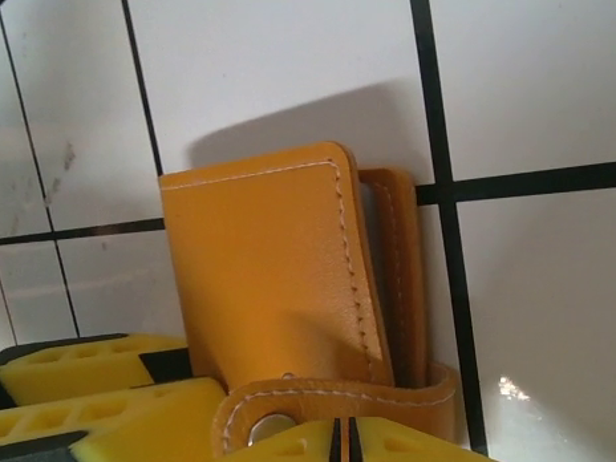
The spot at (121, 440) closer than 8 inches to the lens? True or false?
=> true
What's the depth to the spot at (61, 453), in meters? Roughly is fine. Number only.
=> 0.11
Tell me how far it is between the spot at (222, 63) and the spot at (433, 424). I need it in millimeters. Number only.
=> 100
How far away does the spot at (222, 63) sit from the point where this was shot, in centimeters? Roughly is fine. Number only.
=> 14
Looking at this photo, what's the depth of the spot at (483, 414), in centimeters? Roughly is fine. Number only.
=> 10
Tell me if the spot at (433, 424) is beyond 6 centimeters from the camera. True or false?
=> true
